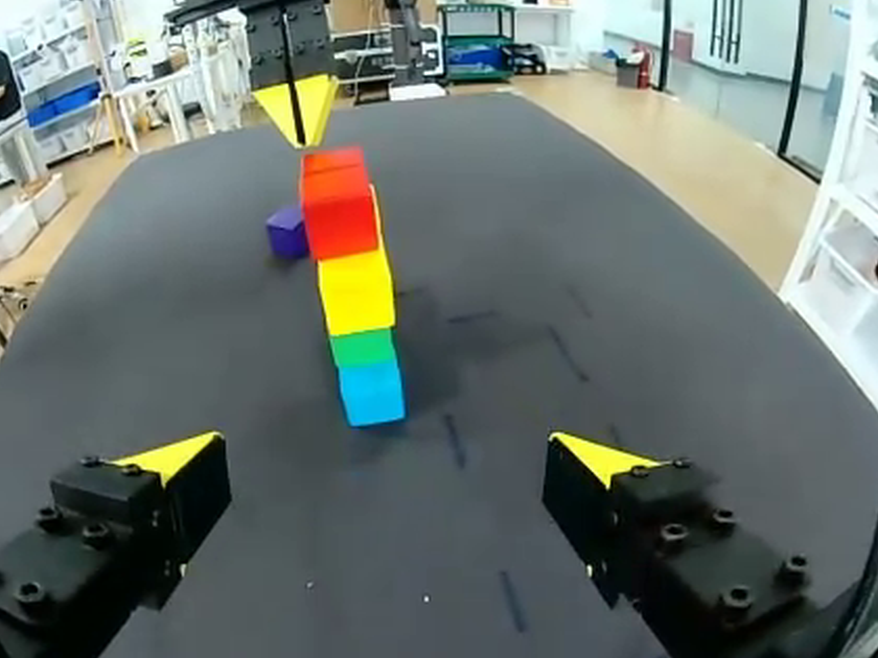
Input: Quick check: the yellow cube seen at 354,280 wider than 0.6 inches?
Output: yep
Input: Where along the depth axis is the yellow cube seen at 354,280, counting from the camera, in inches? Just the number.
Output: 7.3
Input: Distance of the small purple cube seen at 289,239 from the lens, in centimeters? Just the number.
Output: 34.7
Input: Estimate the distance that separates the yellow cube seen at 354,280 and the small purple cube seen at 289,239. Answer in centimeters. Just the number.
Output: 18.1
